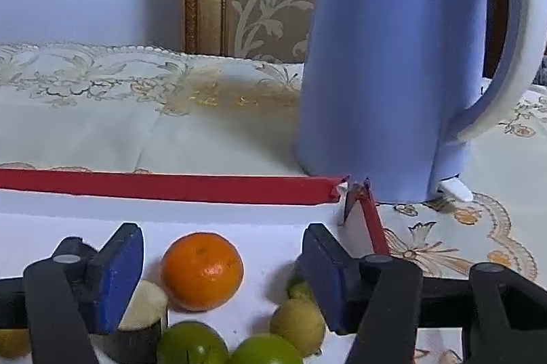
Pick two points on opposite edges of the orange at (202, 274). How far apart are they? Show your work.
Actual size ≈ 4.4 cm
Edges: (181, 236), (220, 306)
Apparent size = √((220 − 181)² + (306 − 236)²) = 80 px
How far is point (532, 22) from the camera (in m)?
0.255
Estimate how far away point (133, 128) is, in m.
0.464
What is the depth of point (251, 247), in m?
0.311
